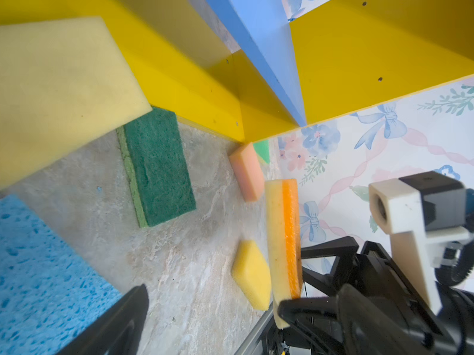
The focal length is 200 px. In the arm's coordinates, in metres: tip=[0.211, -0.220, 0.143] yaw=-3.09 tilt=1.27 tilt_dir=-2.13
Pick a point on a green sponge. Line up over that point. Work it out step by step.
Green sponge: at (149, 137)
Going straight down, the gripper lands at: (97, 293)
Offset right in the image ≈ 0.011 m
Offset up in the image ≈ 0.135 m
Image right, in the arm's axes = (cos(yaw), sin(yaw)) = (cos(-3.09), sin(-3.09)) = (-0.999, -0.052)
Image up, in the arm's axes = (-sin(yaw), cos(yaw)) = (0.052, -0.999)
Move = offset right × image right + offset up × image up = 0.011 × (-0.999, -0.052) + 0.135 × (0.052, -0.999) = (-0.004, -0.135) m
Goal = tip + move = (0.211, -0.220) + (-0.004, -0.135) = (0.207, -0.355) m
Length of the move = √((-0.004)² + (-0.135)²) = 0.135 m
Lined up to begin with (within 0.02 m)? 0.135 ≥ 0.02, so no
